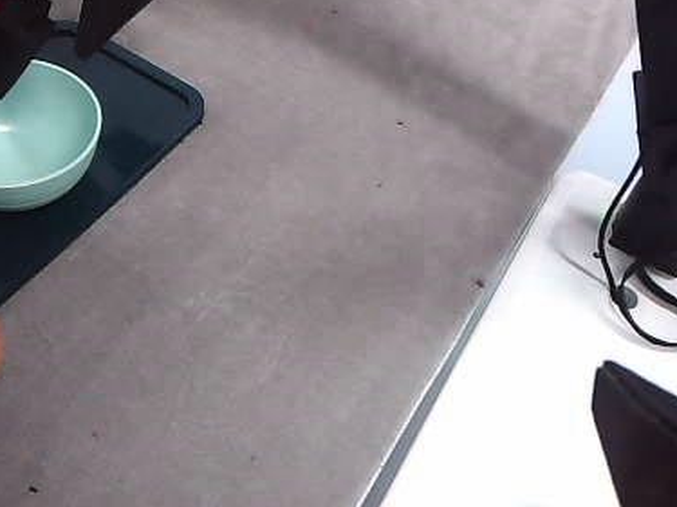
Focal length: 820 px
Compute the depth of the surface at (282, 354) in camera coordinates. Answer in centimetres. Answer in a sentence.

Its depth is about 53.1 centimetres.

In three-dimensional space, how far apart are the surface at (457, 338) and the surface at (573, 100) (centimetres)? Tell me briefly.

roughly 28.4 centimetres

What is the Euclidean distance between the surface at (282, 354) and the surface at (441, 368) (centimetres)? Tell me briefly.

Looks like 10.7 centimetres.

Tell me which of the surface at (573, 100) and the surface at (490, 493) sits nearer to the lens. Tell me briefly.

The surface at (490, 493), I think.

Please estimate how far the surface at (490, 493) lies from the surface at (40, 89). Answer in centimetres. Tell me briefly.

Around 40.7 centimetres.

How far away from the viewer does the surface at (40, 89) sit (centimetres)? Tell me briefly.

Close to 57.7 centimetres.

